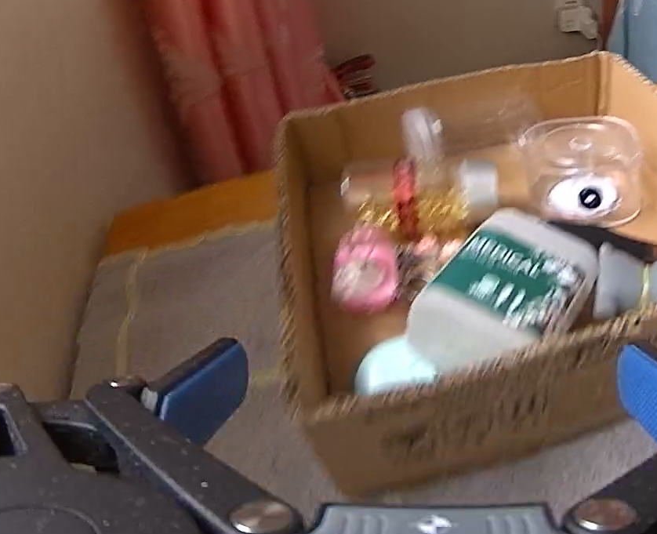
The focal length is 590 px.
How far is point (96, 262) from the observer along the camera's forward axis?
452 millimetres

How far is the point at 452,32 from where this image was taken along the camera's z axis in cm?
132.0

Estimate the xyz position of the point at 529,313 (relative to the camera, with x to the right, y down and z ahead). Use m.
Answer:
(0.081, 0.020, 0.229)

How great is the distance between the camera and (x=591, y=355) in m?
0.21

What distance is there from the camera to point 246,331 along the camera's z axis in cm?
34.9

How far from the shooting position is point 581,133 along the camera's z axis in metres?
0.34

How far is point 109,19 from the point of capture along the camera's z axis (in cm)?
55.2

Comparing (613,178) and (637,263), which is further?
(613,178)

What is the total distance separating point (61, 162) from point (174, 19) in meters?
0.26

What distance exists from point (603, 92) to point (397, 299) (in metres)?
0.24

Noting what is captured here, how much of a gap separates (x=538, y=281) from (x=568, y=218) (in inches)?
3.91

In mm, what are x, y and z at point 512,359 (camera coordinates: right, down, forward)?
(66, 35, 206)

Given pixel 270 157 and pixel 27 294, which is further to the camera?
pixel 270 157

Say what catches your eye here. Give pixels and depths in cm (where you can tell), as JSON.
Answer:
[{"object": "green-labelled white bottle", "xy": [507, 292], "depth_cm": 23.9}, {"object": "clear round container", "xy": [586, 169]}]

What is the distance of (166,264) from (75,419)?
332 millimetres

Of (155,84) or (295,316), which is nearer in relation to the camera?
(295,316)

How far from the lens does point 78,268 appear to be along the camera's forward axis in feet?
1.37

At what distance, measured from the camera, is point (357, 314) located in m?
0.32
